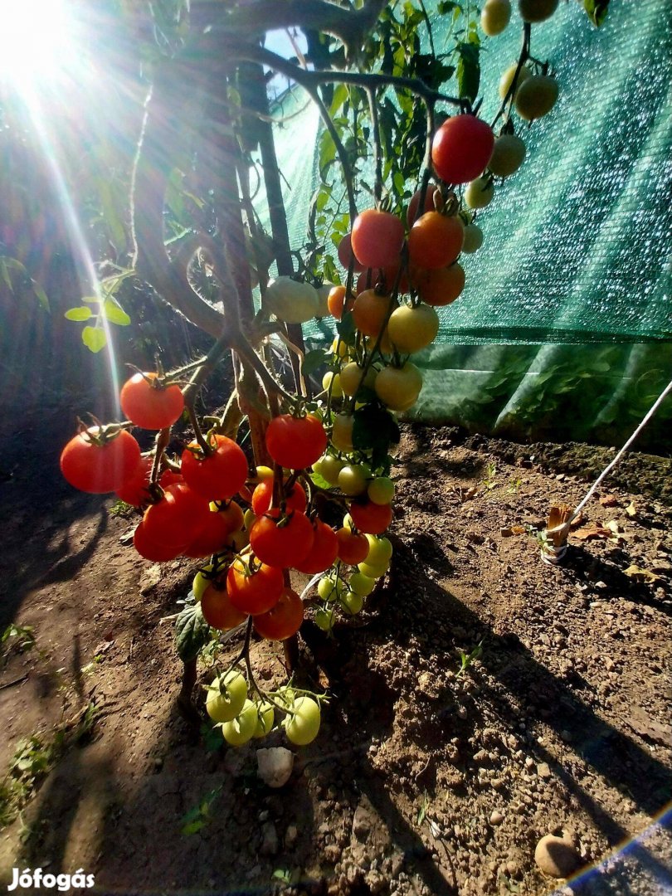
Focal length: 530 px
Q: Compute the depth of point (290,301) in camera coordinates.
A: approx. 17.3 inches
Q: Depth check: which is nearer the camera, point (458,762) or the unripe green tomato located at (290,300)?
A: the unripe green tomato located at (290,300)
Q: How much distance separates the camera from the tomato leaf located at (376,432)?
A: approx. 15.2 inches
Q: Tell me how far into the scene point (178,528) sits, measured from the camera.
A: approx. 14.3 inches
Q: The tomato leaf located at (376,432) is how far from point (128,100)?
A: approx. 10.3 inches
